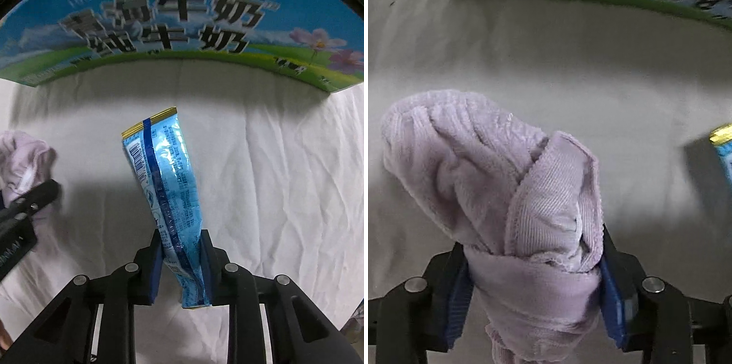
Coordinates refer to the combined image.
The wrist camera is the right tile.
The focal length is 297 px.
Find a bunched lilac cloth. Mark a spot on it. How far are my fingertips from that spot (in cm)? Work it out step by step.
Where the fingertips would meet: pixel (533, 222), depth ≈ 13.1 cm
Bunched lilac cloth: pixel (501, 189), depth ≈ 8.9 cm
Ahead = object depth − fingertip depth = 8.9 − 13.1 = -4.2 cm
Right of the fingertips ≈ -1.0 cm
Down from the fingertips ≈ -2.1 cm
Distance = √(ahead² + right² + down²) = √((-4.2)² + (-1.0)² + (-2.1)²) = 4.8 cm
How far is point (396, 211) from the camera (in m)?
0.137
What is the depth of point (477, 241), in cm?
9.0
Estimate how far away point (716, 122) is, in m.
0.147
